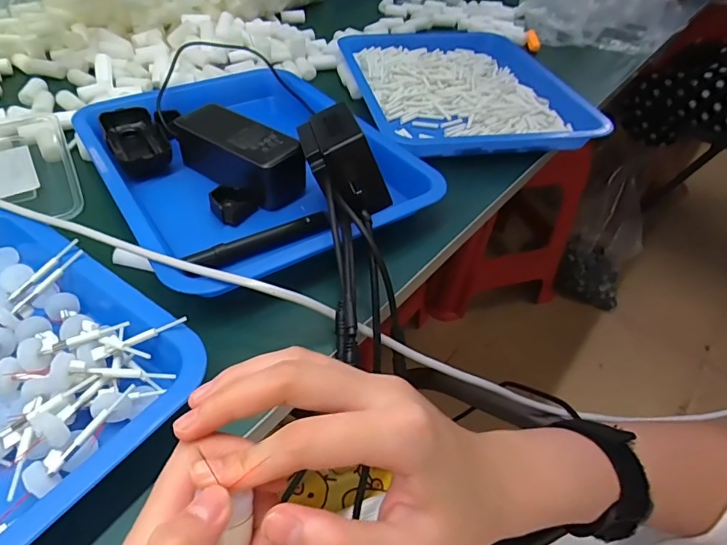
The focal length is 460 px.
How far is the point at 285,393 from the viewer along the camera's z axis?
180mm

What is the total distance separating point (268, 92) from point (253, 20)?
22.5cm

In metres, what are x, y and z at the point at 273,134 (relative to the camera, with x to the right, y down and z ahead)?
(-0.084, -0.127, 0.420)

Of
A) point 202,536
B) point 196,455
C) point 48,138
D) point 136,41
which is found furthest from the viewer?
point 136,41

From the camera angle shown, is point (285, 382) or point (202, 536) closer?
point (202, 536)

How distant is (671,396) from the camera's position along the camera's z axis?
1.296 metres

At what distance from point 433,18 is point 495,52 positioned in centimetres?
18.9

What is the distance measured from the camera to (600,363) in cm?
133.5

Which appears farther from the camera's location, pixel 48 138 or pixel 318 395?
pixel 48 138

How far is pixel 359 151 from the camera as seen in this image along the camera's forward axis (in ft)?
1.173

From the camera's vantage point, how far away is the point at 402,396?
0.183m

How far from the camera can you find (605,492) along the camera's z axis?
24.6 cm

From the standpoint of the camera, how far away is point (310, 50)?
0.685 m

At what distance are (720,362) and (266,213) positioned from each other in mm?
1473

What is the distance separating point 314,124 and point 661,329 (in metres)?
1.405

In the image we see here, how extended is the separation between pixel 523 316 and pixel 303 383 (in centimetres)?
128.0

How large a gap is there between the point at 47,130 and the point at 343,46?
0.397 meters

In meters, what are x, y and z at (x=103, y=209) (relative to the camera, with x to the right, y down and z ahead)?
(-0.240, -0.058, 0.407)

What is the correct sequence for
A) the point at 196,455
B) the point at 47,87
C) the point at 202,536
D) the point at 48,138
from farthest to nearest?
the point at 47,87
the point at 48,138
the point at 196,455
the point at 202,536

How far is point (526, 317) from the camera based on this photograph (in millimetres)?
1367

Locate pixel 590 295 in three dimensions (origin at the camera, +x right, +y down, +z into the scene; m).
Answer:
(0.657, 0.070, 1.416)

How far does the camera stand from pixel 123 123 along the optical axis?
48.7 centimetres

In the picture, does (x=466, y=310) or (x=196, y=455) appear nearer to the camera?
(x=196, y=455)
